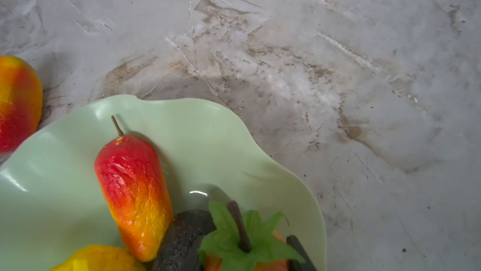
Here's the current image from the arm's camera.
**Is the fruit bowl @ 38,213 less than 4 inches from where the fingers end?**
Nope.

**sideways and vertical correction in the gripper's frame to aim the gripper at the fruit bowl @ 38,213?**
5.6 inches to the left, 0.8 inches down.

